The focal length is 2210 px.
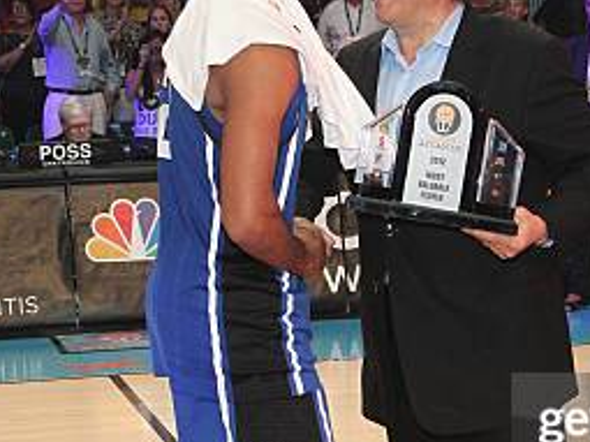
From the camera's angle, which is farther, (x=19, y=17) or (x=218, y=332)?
(x=19, y=17)

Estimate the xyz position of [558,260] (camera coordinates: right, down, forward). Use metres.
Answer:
(0.57, 0.08, 4.73)

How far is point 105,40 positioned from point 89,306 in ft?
8.12

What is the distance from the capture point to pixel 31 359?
41.8 ft

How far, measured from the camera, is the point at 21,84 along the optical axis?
51.6 ft

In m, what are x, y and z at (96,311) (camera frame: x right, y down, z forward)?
(-1.23, 0.56, 13.69)

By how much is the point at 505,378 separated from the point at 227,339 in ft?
1.95

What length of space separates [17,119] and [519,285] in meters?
11.3

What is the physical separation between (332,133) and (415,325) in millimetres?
454

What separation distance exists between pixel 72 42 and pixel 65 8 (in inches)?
9.7

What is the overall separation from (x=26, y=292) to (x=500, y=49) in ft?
30.1

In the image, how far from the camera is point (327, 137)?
15.1 feet

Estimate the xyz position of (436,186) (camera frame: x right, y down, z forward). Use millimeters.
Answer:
(283, -70, 4426)

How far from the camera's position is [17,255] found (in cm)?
1359

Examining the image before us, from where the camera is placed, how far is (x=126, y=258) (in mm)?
13716

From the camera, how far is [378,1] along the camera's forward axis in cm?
467

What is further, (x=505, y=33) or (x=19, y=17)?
(x=19, y=17)

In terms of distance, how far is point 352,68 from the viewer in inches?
197

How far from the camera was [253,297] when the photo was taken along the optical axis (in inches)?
178

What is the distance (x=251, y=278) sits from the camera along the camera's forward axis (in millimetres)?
4510
